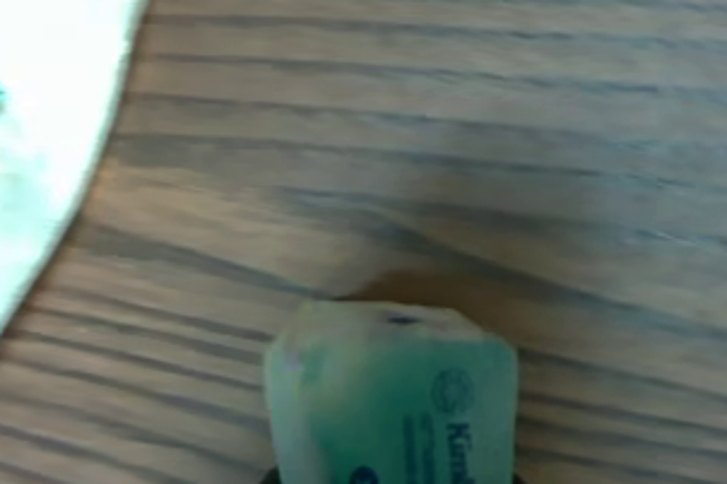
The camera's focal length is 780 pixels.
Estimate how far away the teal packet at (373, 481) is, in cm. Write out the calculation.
Real size ≈ 2.2 cm
Endpoints: (282, 481), (511, 481)
Size in pixels = 511 - 282 = 229 px
Depth = focal length · real size / size in pixels = 780 · 2.2 / 229 = 7.5 cm
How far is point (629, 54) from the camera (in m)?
0.124
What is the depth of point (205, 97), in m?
0.131
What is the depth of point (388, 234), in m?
0.125
